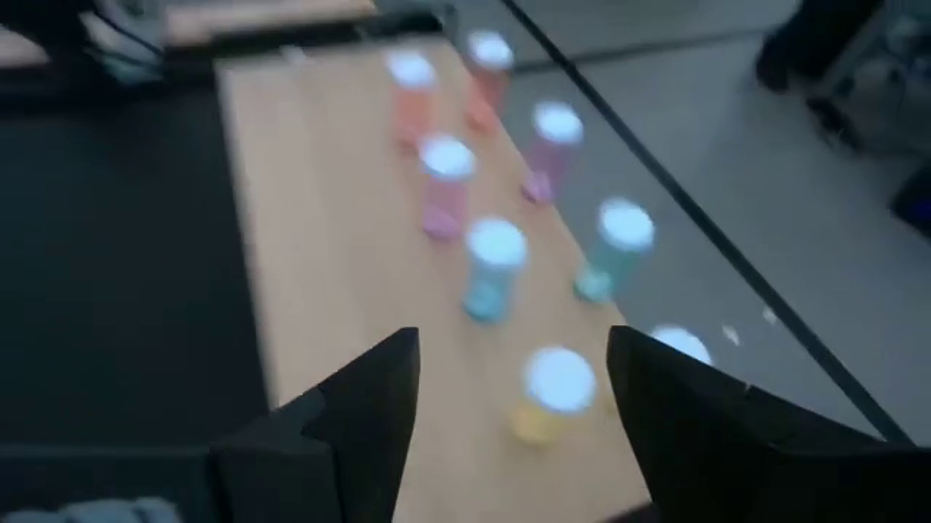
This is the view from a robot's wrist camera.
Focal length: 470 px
(1) which side of the image does the white cap @ x=560, y=375 need to move toward to line up with the gripper?
Solution: Left.
(2) is the robot's hand on the left or right of the pink bottle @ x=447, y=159 in this shot?
Solution: Right.
(3) Would the gripper fingertips undershoot the white cap @ x=560, y=375 given a forward move of 13 cm? Reply YES or NO.
Solution: NO.
(4) In this photo, which way must the pink bottle travel vertically to reach the white cap @ x=560, y=375: up or down?
Solution: Down.
